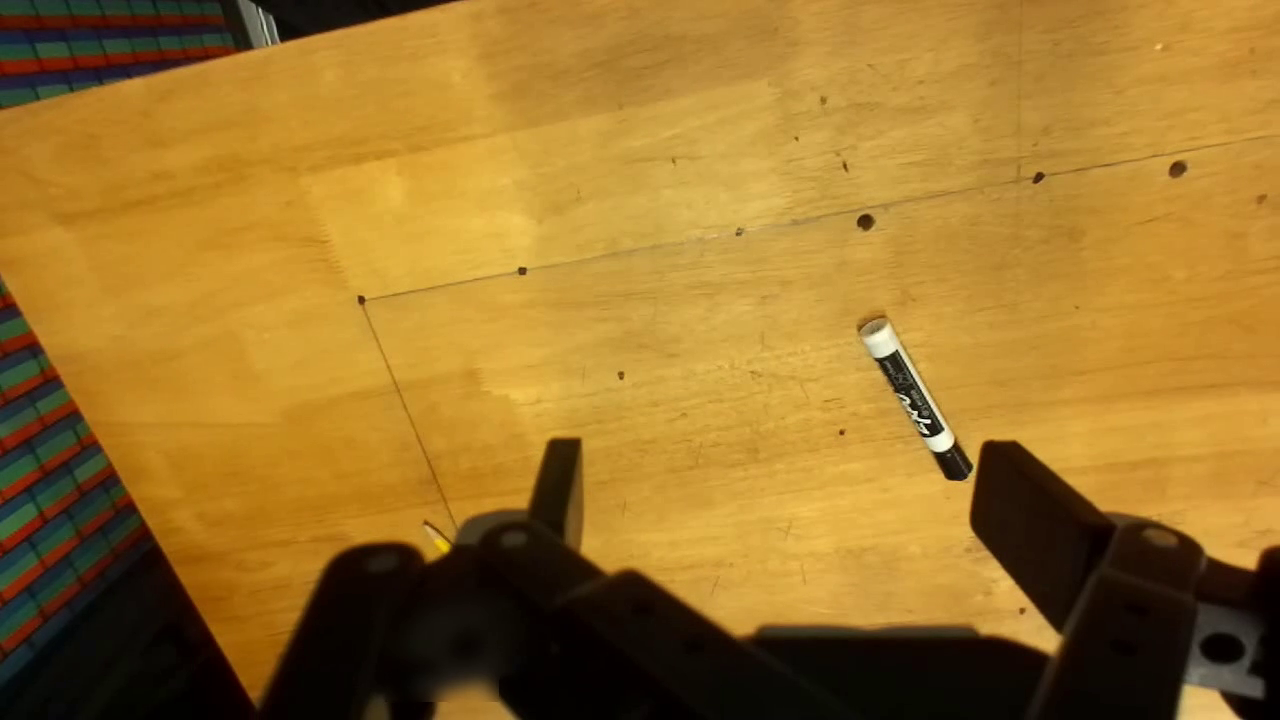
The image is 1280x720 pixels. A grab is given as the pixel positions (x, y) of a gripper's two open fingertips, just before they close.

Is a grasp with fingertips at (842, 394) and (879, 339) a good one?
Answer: No

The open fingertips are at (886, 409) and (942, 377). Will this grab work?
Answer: Yes

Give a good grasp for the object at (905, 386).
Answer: [[885, 411], [944, 382]]

